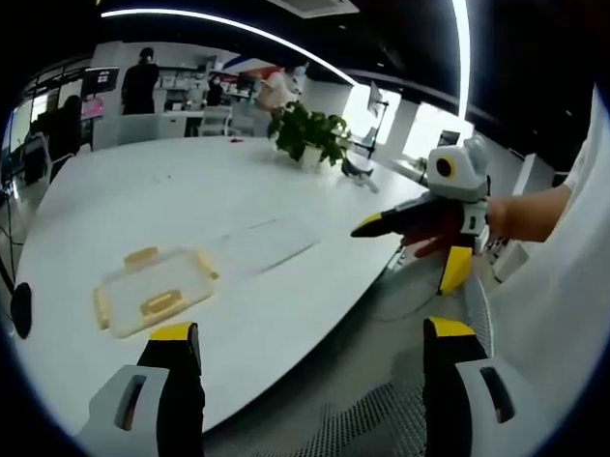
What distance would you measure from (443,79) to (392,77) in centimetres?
148.9

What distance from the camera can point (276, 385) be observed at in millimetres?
185

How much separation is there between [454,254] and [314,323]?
0.202 metres

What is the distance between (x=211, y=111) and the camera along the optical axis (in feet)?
7.794

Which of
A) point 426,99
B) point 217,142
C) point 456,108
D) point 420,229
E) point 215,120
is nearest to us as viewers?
point 420,229

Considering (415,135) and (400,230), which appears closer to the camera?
(400,230)

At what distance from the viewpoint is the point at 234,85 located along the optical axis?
13.481 feet

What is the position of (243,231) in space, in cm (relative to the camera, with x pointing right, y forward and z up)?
(-12.4, 39.9, -0.6)

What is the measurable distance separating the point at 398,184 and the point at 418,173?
2.723m

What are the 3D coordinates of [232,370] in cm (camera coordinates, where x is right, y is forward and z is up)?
(-8.2, 17.7, -15.7)

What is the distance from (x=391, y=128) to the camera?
4850mm

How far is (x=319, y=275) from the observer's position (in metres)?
0.354

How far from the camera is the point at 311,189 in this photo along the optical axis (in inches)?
27.59

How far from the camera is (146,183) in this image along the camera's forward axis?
44.8 centimetres

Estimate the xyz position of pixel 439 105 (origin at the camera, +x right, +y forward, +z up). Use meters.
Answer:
(3.577, 3.891, 3.315)

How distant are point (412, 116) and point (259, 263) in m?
5.974

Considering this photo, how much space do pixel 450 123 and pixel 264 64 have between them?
5350 mm

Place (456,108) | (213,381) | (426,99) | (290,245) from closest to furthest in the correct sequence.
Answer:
1. (213,381)
2. (290,245)
3. (456,108)
4. (426,99)

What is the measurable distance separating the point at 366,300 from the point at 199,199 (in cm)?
43.8

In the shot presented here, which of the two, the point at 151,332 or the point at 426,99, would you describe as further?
the point at 426,99

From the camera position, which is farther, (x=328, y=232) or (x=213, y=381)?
(x=328, y=232)

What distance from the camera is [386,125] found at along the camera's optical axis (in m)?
4.884

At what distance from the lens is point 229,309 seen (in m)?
0.247
